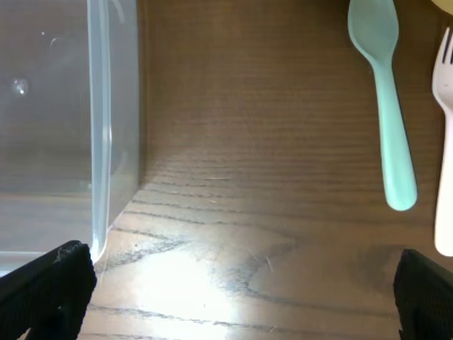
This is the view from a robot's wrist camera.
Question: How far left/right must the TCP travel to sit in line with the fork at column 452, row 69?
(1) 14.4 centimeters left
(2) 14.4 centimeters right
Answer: 2

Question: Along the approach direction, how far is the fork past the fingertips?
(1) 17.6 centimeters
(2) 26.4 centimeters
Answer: 1

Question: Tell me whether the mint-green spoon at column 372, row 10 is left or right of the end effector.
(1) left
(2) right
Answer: 2

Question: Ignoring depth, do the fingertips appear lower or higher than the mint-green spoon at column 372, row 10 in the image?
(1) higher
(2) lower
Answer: 2

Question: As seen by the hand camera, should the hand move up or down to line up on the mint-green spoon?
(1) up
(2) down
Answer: 1

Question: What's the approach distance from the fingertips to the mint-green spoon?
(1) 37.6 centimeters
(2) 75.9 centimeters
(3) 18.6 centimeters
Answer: 3

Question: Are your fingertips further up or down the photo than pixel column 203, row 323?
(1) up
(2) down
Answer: 1

